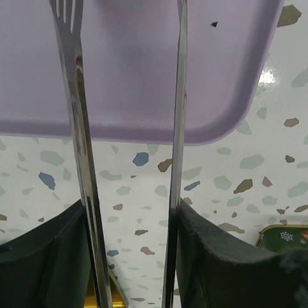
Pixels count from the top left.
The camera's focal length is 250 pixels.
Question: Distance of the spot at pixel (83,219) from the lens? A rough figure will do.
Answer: That's 11 cm.

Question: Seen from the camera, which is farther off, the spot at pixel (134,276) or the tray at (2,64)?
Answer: The spot at pixel (134,276) is the farther one.

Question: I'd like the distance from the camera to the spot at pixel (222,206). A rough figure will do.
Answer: It's about 24 cm away.

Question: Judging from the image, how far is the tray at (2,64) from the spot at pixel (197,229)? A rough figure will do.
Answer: Around 16 cm, point to point.

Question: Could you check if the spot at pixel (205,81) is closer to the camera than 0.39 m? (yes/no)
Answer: Yes

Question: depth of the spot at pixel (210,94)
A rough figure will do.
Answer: 17 cm, roughly.

